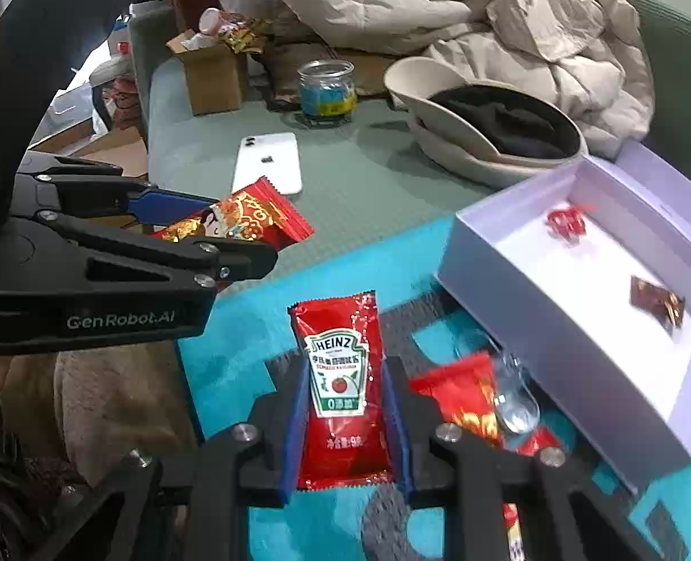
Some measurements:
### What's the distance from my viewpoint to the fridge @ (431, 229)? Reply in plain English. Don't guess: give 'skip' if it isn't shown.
skip

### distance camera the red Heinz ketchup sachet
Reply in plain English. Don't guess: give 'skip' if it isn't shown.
About 0.120 metres.

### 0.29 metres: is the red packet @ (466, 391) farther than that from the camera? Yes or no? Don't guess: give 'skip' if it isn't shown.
No.

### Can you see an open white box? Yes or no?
Yes.

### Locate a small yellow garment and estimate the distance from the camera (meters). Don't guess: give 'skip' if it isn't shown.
skip

